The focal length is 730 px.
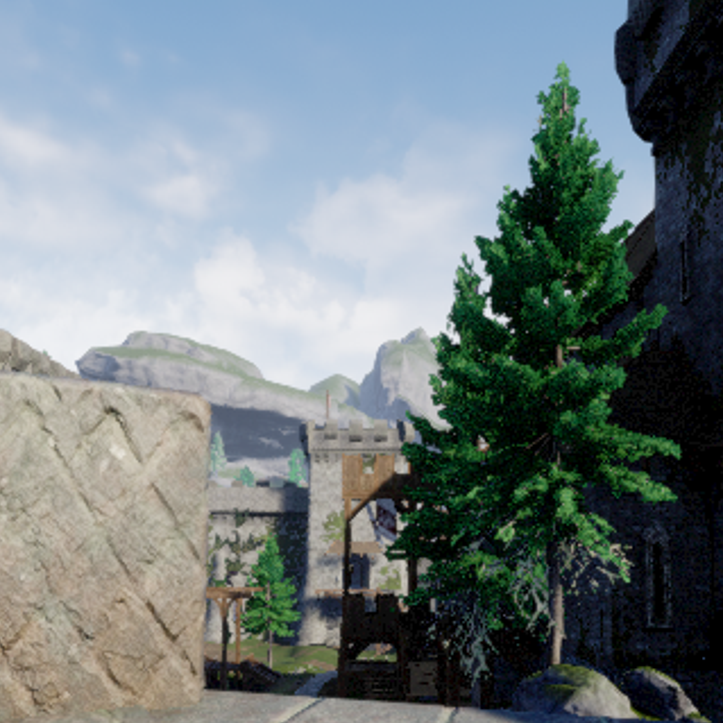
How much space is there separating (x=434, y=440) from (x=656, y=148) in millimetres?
11698

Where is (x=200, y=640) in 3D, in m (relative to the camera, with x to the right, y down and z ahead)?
(-0.52, 0.91, 2.22)

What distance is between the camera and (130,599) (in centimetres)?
212

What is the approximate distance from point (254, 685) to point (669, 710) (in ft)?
136

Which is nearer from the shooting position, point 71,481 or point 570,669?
point 71,481

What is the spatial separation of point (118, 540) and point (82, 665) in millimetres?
376

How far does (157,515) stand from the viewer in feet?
7.30

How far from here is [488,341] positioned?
1592 cm

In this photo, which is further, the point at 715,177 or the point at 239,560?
the point at 239,560

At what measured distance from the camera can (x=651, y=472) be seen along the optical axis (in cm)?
1899

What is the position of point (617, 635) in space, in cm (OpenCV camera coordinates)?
(665, 720, 1792)

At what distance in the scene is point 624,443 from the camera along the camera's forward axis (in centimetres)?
1369

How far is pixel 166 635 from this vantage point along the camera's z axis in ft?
7.06

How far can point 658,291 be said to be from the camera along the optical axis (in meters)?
23.3

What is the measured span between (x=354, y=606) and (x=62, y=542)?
39.0 metres

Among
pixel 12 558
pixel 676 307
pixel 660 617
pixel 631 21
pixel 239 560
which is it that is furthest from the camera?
pixel 239 560

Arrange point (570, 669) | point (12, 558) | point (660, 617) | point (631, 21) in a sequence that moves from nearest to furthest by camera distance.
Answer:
point (12, 558) → point (570, 669) → point (660, 617) → point (631, 21)

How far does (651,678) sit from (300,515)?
6360 centimetres

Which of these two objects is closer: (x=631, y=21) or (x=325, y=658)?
(x=631, y=21)

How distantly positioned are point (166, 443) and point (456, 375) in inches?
548

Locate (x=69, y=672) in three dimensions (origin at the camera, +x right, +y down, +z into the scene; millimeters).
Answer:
(-851, 910, 1992)

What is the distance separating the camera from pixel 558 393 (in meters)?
14.6

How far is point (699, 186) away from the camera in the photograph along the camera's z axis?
21041 millimetres
